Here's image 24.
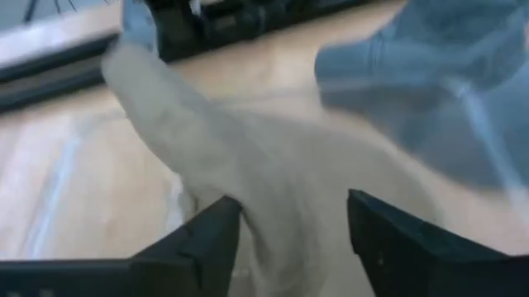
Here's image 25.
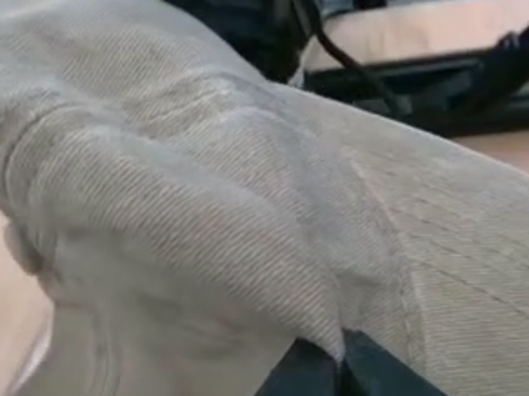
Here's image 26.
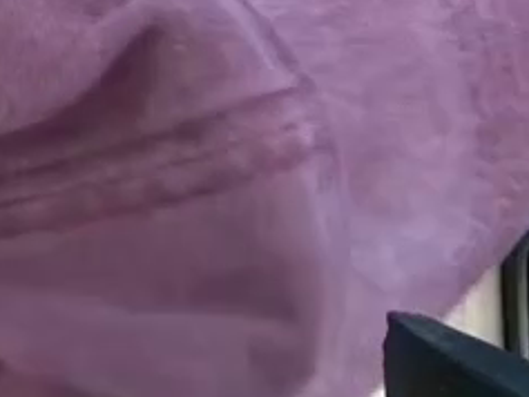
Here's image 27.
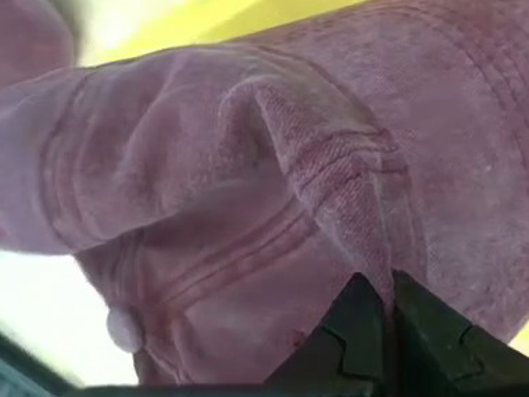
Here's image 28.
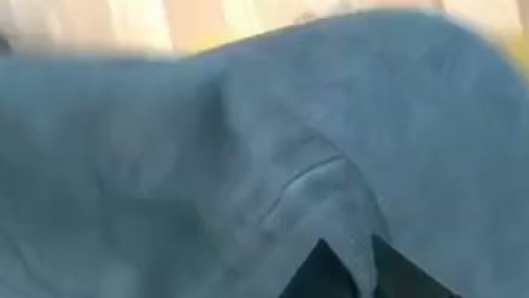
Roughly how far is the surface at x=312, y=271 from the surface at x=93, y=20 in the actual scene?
About 38.3 centimeters

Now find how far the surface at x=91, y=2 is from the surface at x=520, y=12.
About 32.0 centimeters

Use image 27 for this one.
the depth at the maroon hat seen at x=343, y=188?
About 9.3 centimeters

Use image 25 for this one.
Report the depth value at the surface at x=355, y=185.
About 13.6 centimeters

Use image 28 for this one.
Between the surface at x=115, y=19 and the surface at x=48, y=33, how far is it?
About 6.6 centimeters

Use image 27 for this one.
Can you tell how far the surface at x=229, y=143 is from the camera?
About 10.7 centimeters

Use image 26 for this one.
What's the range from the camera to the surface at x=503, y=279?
About 19.7 centimeters

